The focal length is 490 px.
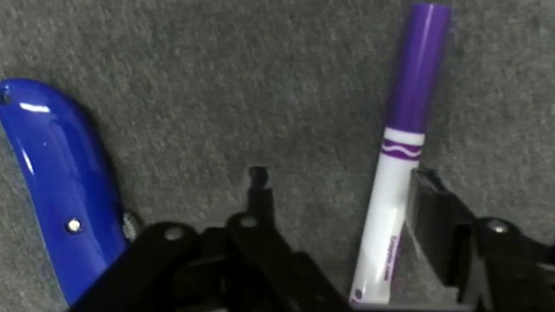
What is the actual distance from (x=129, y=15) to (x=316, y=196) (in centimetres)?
10.0

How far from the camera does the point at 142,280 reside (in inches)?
3.88

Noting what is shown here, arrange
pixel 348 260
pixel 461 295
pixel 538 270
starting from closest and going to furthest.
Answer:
pixel 538 270
pixel 461 295
pixel 348 260

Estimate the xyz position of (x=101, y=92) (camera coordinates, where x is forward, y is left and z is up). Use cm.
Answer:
(18.3, 6.7, 2.4)

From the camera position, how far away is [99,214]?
18.1 cm

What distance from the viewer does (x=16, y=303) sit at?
0.662 feet

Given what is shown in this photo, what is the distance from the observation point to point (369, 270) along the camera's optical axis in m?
0.192

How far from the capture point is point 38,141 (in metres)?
0.173

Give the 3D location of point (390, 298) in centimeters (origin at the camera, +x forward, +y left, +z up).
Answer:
(20.7, -4.7, -6.0)

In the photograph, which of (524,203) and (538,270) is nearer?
(538,270)

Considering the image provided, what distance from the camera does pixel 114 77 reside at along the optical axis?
182 millimetres

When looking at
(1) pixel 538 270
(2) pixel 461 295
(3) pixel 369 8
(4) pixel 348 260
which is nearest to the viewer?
(1) pixel 538 270

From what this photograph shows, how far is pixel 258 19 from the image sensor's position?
179 millimetres

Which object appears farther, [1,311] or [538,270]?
[1,311]

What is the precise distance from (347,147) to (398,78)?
1.28 inches

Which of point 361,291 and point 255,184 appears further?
point 361,291

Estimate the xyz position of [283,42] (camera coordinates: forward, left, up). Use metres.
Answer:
(0.181, -0.002, 0.043)

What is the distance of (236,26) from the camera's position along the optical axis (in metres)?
0.179

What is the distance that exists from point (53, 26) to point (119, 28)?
0.080 feet

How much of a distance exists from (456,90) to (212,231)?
11.3cm

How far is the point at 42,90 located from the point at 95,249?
0.205ft

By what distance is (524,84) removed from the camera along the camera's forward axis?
0.616 ft

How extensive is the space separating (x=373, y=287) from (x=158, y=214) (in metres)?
0.090
